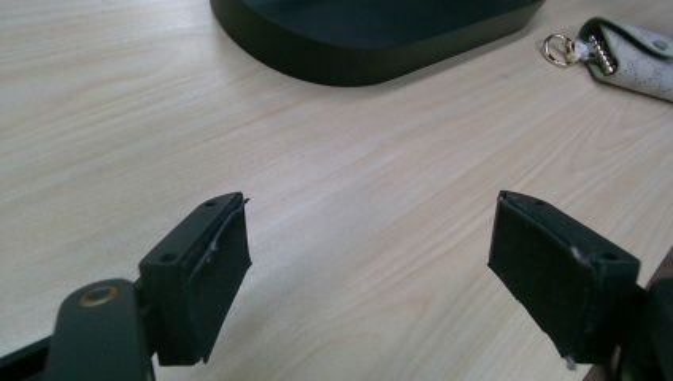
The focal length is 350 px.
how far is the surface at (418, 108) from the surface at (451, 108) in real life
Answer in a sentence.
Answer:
I get 2.5 cm.
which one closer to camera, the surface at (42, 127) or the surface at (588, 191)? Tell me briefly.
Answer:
Going with the surface at (42, 127).
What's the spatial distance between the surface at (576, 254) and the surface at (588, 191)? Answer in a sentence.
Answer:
The distance is about 18.6 cm.
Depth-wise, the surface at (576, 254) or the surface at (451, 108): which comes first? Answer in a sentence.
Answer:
That's the surface at (576, 254).
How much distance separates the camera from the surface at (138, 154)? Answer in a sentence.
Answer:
That's 15.6 cm.
